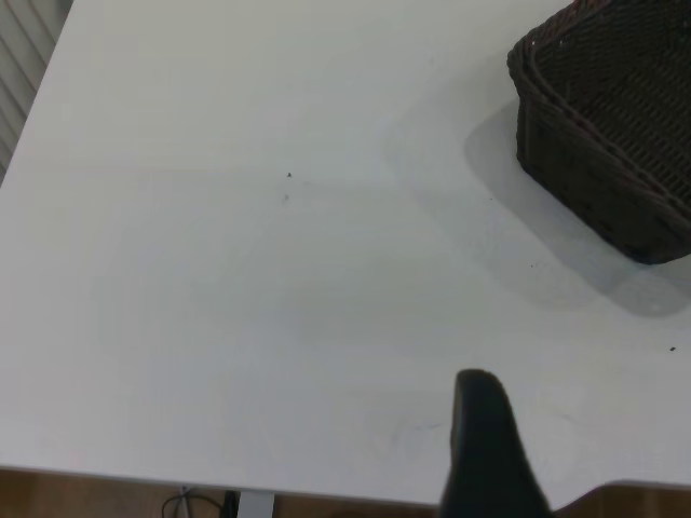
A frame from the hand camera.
Out of the spot at pixel (258,386) and the spot at pixel (244,38), closest to the camera is the spot at pixel (258,386).
Of the spot at pixel (459,324) and the spot at pixel (309,42), the one sitting further away is the spot at pixel (309,42).
The vector from the spot at pixel (309,42) to the spot at pixel (146,219) has a length of 215 mm.
The estimated distance from the spot at pixel (275,109) to the spot at pixel (439,218) is 166 mm.
